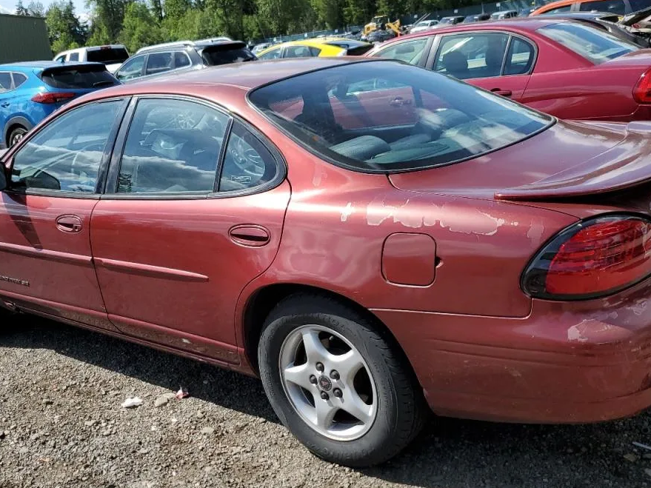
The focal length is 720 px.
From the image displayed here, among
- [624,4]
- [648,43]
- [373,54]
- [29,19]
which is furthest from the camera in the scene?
[29,19]

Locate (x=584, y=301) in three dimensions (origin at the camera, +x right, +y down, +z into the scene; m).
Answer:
(0.81, 0.18, 2.30)

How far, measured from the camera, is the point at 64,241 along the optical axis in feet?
12.1

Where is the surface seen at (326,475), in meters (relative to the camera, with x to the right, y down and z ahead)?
(0.01, 0.94, 2.92)

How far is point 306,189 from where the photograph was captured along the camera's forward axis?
280 cm

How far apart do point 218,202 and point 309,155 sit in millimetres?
465

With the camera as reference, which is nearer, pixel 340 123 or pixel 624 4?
pixel 340 123

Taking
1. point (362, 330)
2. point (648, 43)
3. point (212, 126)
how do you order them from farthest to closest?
point (648, 43)
point (212, 126)
point (362, 330)

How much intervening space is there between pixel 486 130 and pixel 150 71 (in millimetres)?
13016

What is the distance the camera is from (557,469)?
2.78 meters

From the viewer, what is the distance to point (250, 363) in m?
3.13

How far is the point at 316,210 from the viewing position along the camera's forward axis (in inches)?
107

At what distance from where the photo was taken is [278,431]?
3.30 m

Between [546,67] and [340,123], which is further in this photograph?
[546,67]

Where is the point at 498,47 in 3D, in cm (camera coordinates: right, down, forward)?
(166, -189, 705)

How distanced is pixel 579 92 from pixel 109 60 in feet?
52.4

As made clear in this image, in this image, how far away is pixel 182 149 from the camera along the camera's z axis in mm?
3298

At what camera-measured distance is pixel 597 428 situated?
301 centimetres

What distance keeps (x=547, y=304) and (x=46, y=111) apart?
10219 millimetres

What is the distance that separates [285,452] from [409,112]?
158 cm

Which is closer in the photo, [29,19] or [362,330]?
[362,330]

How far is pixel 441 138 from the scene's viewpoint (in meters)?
3.04

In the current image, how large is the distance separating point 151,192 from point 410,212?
1384mm
